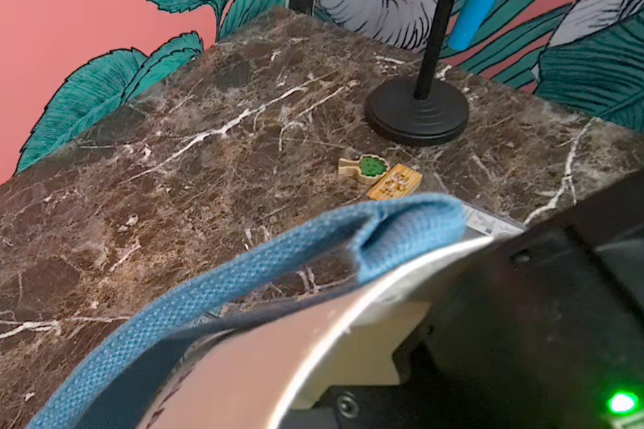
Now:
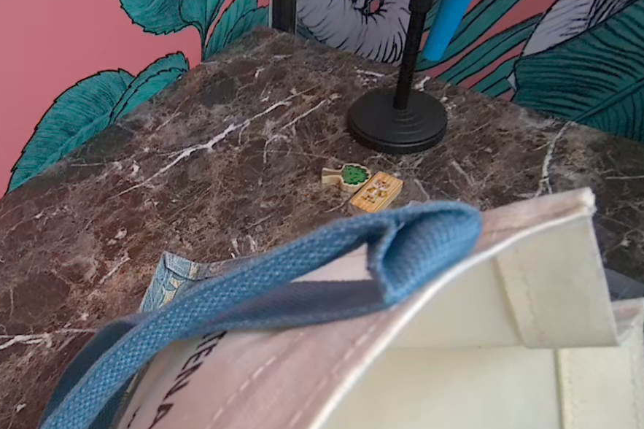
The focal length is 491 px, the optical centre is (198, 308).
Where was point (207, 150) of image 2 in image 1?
[221, 136]
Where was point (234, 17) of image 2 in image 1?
out of view
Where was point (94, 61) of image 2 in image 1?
[106, 39]
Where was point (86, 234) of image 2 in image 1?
[96, 219]
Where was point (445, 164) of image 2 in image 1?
[465, 158]
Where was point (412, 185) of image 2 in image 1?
[431, 179]
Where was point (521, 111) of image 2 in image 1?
[545, 105]
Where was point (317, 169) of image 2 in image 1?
[334, 159]
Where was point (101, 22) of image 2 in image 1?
out of view
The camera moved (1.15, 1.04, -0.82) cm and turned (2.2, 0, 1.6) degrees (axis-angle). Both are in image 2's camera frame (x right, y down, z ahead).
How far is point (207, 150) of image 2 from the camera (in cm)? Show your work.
Match in image 1: (221, 136)
Lens distortion: small, but non-square pixels can throw off triangulation
Depth ≈ 62.9 cm
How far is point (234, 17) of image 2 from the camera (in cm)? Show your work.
Match in image 1: out of view, so can't triangulate
Depth ≈ 78.0 cm
